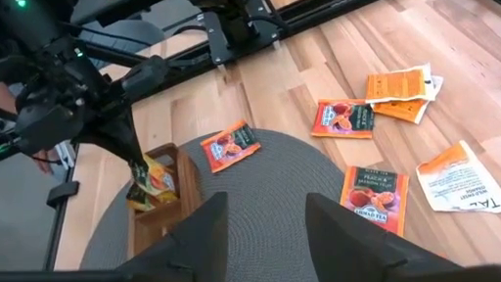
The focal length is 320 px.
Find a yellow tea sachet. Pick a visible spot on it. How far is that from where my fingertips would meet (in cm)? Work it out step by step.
Where the fingertips would meet: at (270, 206), depth: about 10.9 cm
Yellow tea sachet: at (459, 184), depth: about 31.8 cm
Ahead = object depth - fingertip depth = 31.8 - 10.9 = 20.9 cm
Right of the fingertips: about 21.3 cm
Down from the fingertips: about 1.5 cm
Total distance = sqrt(ahead^2 + right^2 + down^2) = sqrt(20.9^2 + 21.3^2 + 1.5^2) = 29.9 cm
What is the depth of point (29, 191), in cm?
198.2
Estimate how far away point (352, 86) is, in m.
0.454
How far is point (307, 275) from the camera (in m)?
0.323
